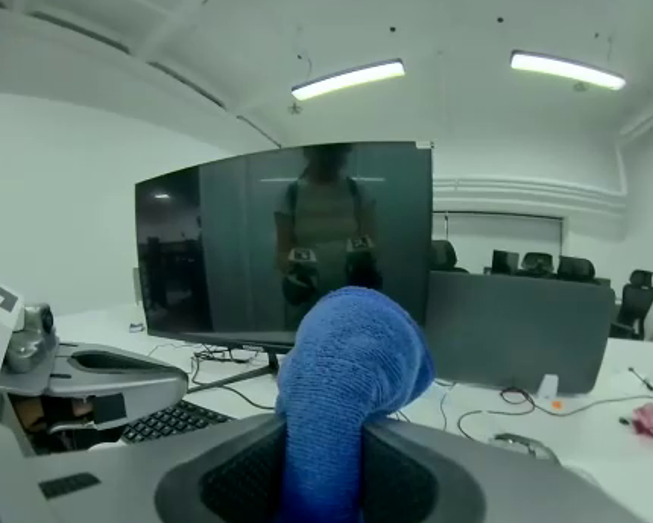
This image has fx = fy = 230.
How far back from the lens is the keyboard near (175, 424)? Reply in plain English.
The depth is 10.2 inches.
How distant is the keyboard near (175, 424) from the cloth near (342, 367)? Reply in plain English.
My estimate is 14.1 inches.
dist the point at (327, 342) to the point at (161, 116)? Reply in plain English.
125.5 inches or so.
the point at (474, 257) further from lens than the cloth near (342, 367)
yes
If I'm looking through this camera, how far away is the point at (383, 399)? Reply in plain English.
Estimated at 3.6 inches.
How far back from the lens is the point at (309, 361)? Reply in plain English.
Roughly 3.8 inches from the viewpoint.
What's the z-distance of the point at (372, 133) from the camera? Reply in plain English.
That's 126.8 inches.
